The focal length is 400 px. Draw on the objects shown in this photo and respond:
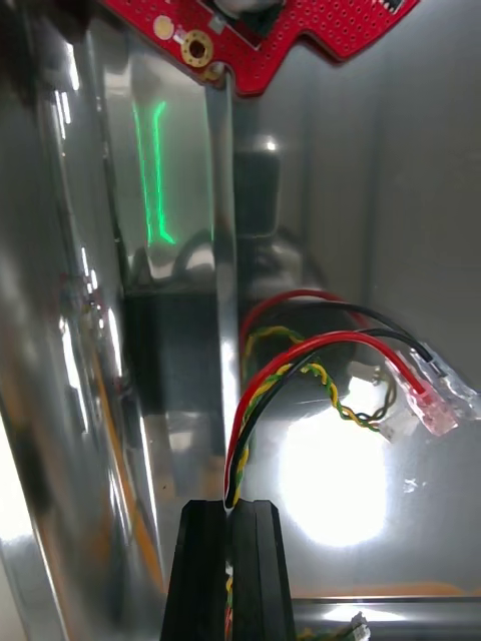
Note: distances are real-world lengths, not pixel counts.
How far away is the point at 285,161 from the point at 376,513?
0.351 feet

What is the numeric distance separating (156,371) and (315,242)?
53mm

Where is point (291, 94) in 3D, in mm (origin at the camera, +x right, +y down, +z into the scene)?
(13, -48, 83)

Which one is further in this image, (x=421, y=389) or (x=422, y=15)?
(x=421, y=389)

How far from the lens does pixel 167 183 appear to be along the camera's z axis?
90 millimetres

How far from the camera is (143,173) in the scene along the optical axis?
0.292ft

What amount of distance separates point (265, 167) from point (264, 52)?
2.2 cm

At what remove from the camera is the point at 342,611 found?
13.8 cm

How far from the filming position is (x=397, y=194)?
0.090 meters

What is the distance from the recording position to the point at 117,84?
83 mm

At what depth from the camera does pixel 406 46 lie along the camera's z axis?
8.0 cm

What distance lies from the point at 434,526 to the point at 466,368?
56 millimetres

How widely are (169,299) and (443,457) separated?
0.298ft

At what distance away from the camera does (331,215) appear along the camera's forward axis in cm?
9.2

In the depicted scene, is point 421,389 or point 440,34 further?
point 421,389

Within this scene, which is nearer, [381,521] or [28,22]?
[28,22]

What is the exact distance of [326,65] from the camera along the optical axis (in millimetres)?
81

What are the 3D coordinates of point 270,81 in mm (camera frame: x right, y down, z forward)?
(8, -50, 82)

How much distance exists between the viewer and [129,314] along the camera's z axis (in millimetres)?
101

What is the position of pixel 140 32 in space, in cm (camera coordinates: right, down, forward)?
(-1.7, -5.5, 7.4)

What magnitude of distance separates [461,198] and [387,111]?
2.6 cm

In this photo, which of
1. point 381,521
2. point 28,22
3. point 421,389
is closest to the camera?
point 28,22

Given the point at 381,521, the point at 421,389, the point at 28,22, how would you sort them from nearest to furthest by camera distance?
the point at 28,22, the point at 421,389, the point at 381,521
